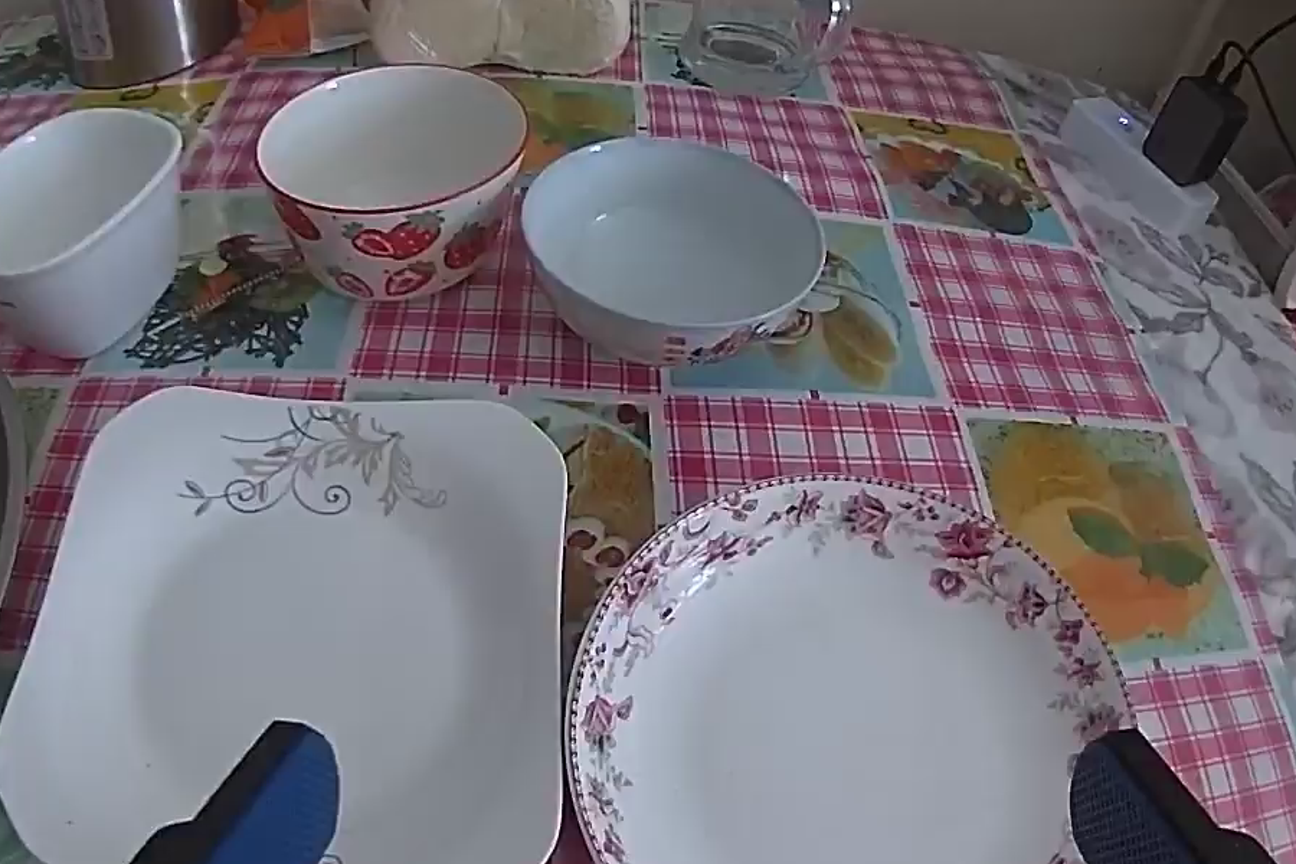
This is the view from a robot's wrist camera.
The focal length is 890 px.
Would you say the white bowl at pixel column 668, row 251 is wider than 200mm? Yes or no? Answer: No
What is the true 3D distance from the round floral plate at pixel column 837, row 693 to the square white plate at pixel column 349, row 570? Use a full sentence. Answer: Measured point to point, the round floral plate at pixel column 837, row 693 and the square white plate at pixel column 349, row 570 are 162mm apart.
